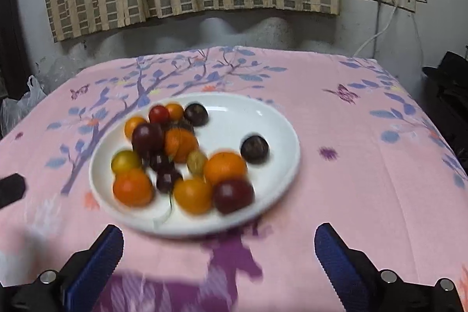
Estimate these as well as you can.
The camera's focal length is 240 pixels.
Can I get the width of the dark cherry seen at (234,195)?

3.7 centimeters

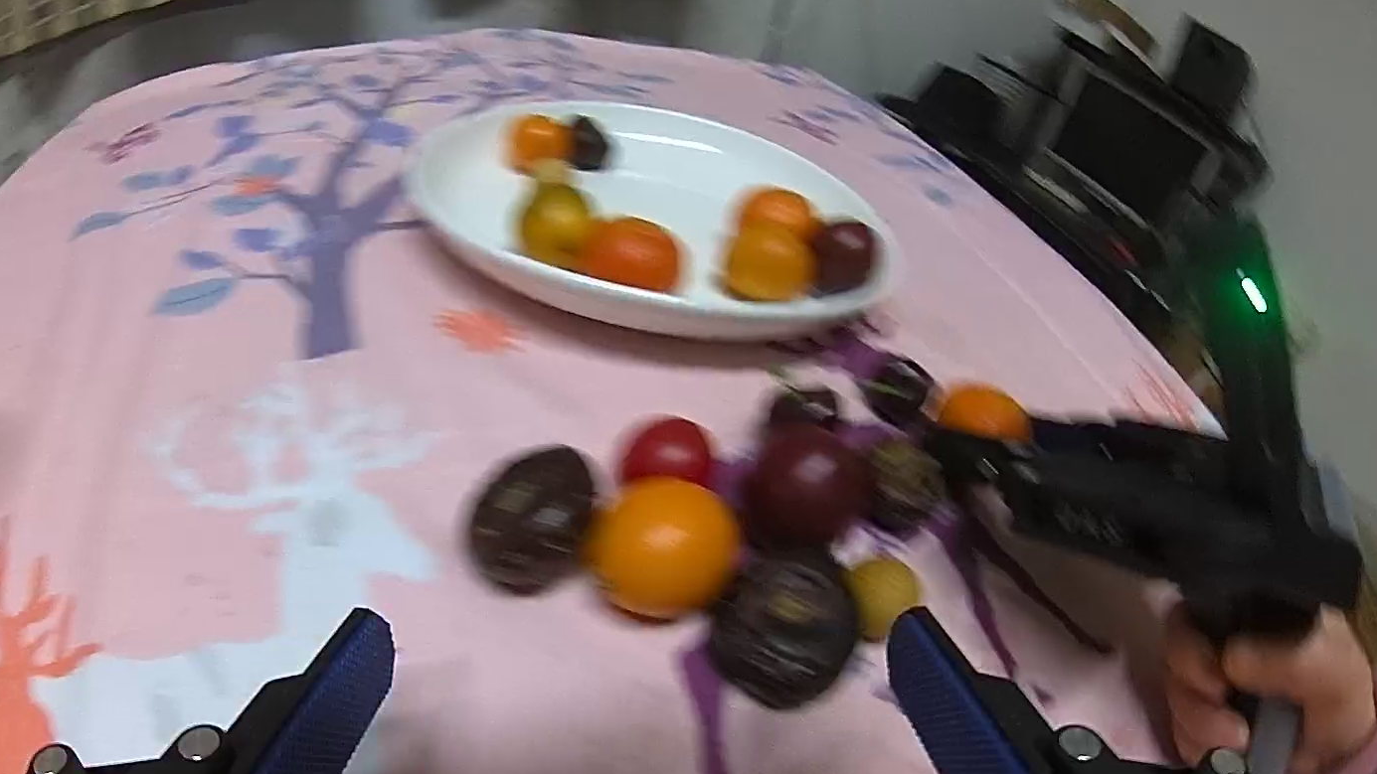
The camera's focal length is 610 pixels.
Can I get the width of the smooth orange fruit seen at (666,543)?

3.8 centimeters

